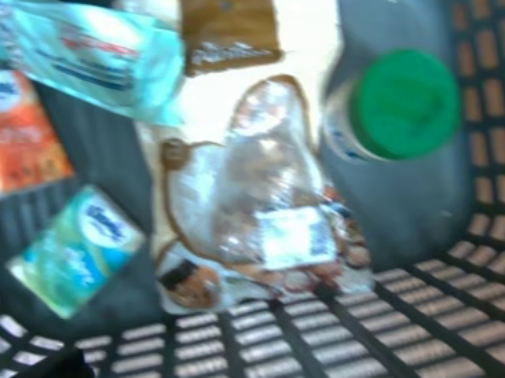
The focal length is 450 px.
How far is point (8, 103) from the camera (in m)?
0.279
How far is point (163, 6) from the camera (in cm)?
31.1
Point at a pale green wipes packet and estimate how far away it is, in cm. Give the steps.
Position in the image: (98, 51)
Edge pixels: (57, 88), (87, 5)
Apparent size = sqrt((87 - 57)**2 + (88 - 5)**2) = 88 px
Real size ~ 5.5 cm
Depth = focal length * real size / apparent size = 450 * 5.5 / 88 = 28.1 cm
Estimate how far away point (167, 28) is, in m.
0.299
